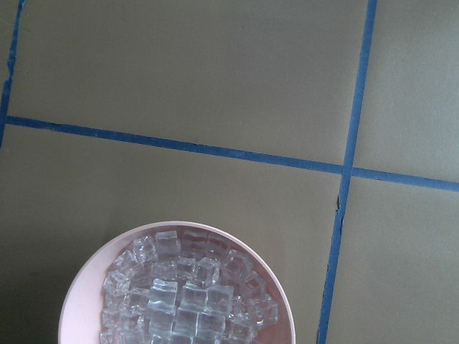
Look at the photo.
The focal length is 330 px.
how wide is the ice at (219, 294), more than 0.04 m?
Options: Yes | No
No
Camera-to-pink bowl range?
Options: 0.19 m | 0.07 m | 0.11 m | 0.31 m
0.31 m
